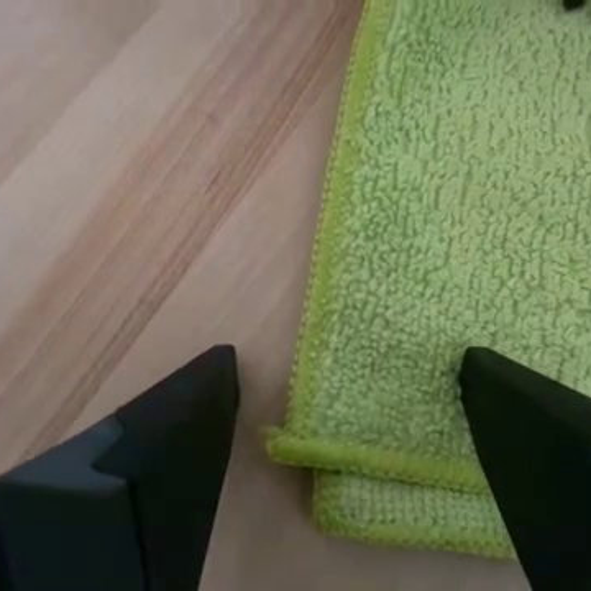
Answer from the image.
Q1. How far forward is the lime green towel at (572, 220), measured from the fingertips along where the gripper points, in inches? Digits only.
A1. 0.6

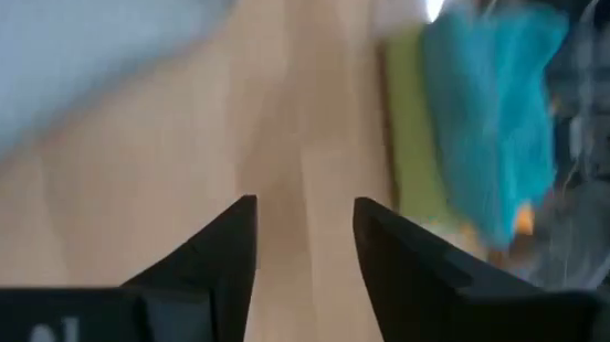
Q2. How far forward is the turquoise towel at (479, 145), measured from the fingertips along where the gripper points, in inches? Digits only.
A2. 4.5

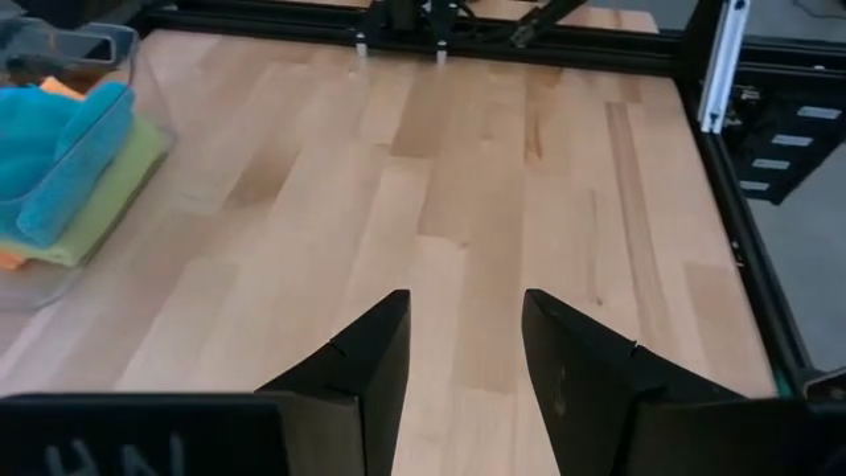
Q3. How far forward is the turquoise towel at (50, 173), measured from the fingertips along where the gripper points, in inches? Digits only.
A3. 8.6

